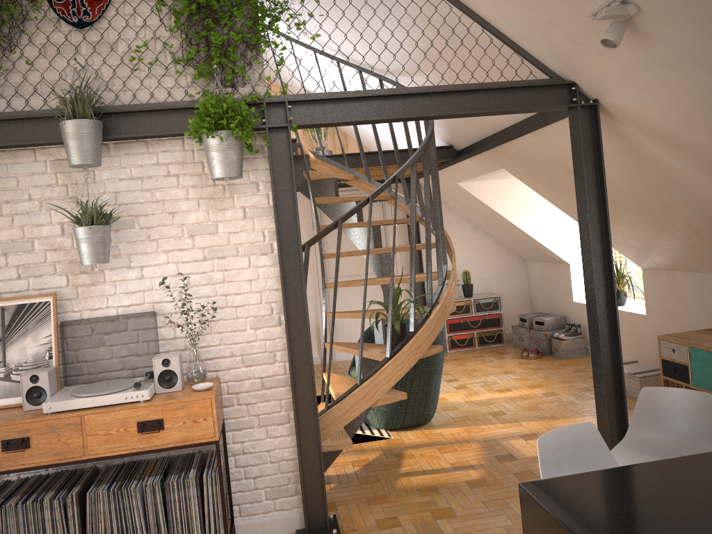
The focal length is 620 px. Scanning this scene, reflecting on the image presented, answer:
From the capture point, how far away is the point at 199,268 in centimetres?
353

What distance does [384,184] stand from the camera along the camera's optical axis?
397 cm

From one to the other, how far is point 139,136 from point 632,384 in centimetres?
465

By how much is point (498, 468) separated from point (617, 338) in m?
1.22

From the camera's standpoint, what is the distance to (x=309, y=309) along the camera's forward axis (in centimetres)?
835

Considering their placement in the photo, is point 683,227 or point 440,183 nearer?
point 683,227

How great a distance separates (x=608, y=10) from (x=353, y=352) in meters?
2.70

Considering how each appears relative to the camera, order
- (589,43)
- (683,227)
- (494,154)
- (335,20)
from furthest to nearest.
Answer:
(494,154) → (335,20) → (683,227) → (589,43)

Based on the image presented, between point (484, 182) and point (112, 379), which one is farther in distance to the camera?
point (484, 182)

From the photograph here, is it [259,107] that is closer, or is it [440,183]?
[259,107]

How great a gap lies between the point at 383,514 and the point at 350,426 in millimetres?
700

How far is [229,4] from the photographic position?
3481 millimetres

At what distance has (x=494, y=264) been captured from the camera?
876cm

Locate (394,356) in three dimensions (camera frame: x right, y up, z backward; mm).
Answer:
(248, -744, -3966)

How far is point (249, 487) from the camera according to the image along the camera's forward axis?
3.57m

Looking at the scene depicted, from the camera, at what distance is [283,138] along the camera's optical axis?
3569 millimetres

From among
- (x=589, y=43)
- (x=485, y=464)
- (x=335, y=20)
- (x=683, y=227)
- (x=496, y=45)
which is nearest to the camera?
(x=589, y=43)

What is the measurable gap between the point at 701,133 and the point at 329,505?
3143 millimetres

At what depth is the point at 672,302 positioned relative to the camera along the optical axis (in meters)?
5.74

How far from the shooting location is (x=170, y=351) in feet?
11.5

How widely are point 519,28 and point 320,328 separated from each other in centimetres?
551

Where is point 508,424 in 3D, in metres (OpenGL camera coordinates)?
(1.27, -1.53, -5.12)

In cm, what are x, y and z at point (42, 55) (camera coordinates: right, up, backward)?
(-174, 102, -341)
